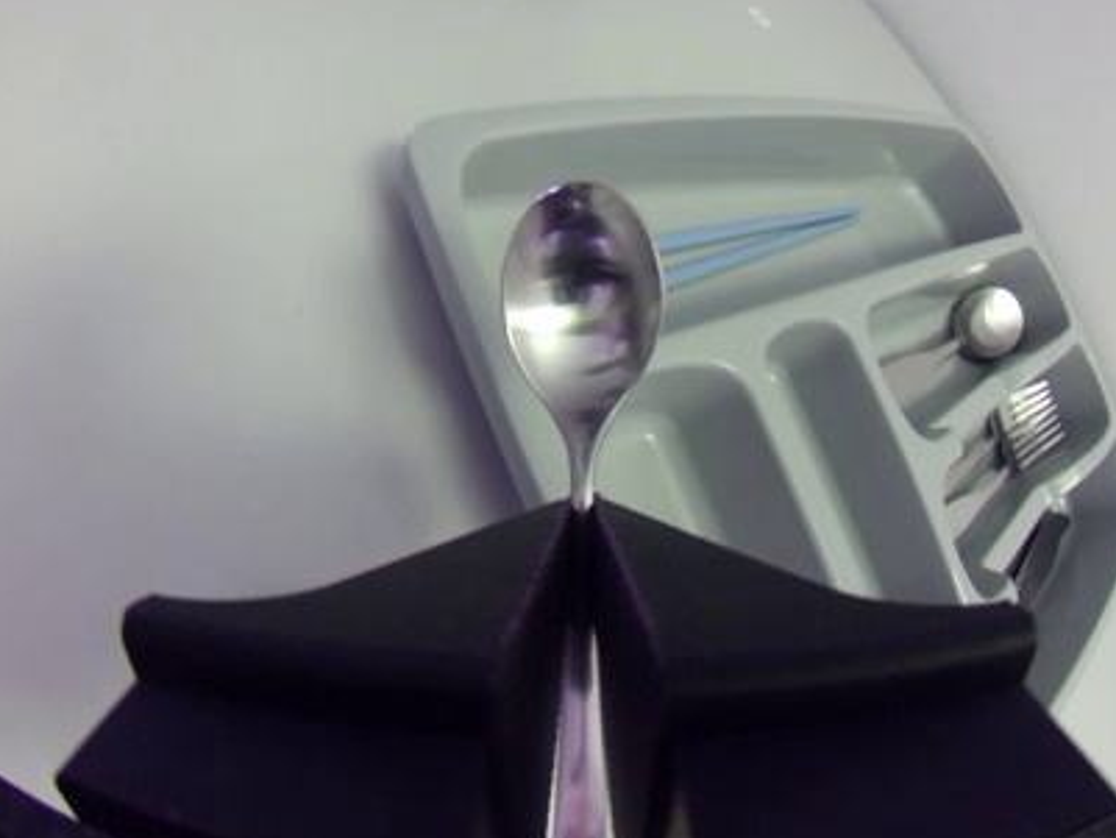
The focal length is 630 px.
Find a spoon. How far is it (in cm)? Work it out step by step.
Location: (555, 332)
Opposite edges: (513, 348), (652, 348)
Apparent span = 652 - 513 = 139 px
Real span ~ 2.4 cm
Distance from the camera = focal length * real span / apparent span = 630 * 2.4 / 139 = 10.9 cm
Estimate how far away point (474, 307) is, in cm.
15.3
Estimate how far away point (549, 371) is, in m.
0.11
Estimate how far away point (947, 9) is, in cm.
49.6
